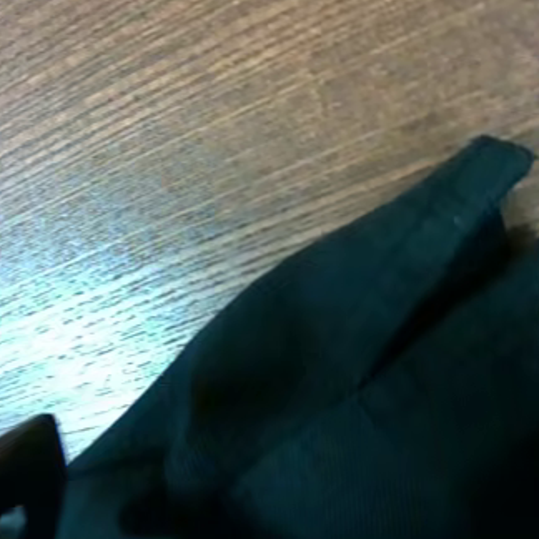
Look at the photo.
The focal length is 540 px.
The dark green garment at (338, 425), left or right of the fingertips, and how much? Answer in millimetres.
Answer:
5 millimetres to the right
How much further along its pointing direction must the tool tip go to reach the level of the dark green garment? Answer in millimetres.
Answer:
roughly 12 millimetres
